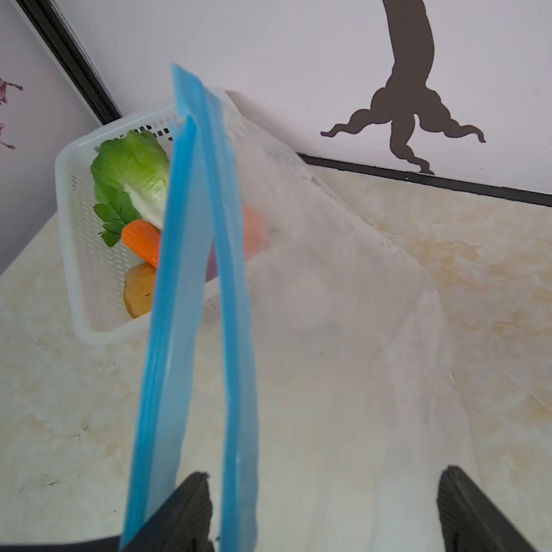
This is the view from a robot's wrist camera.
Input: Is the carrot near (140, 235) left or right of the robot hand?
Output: left
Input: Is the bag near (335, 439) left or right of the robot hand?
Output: right
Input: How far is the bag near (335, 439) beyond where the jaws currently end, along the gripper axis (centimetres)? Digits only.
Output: 20.3
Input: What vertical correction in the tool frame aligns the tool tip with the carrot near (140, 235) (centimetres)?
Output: down 4.9
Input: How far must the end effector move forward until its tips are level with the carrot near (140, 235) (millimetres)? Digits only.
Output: 356
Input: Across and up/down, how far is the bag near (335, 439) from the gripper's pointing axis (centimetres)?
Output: right 1.7, then down 21.5
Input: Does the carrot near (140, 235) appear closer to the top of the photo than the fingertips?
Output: yes
